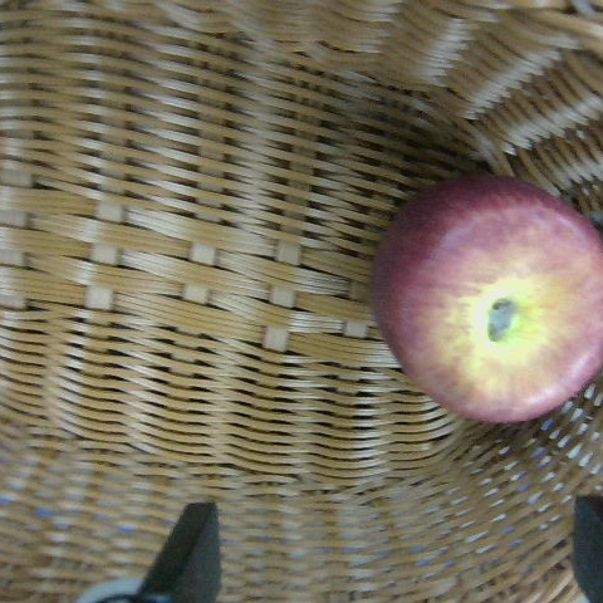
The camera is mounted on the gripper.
Decreasing the gripper's distance from the apple requires a lateral move to the right.
With the basket at 177,176 as the reference, the apple lies to the right in the picture.
For the basket at 177,176 versus the apple in the camera frame, the vertical direction is up.
